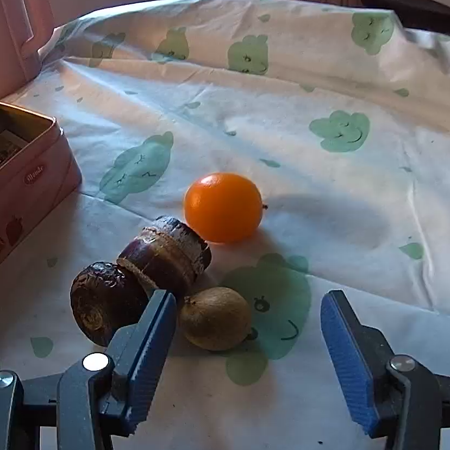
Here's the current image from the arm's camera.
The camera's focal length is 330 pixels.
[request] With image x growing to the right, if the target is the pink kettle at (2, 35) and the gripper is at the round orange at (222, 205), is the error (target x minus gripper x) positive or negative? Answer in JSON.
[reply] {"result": "negative"}
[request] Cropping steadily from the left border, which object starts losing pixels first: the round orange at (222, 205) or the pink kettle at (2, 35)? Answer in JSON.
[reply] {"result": "the pink kettle"}
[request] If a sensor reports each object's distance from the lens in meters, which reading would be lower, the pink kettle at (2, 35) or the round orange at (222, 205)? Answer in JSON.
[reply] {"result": "the round orange"}
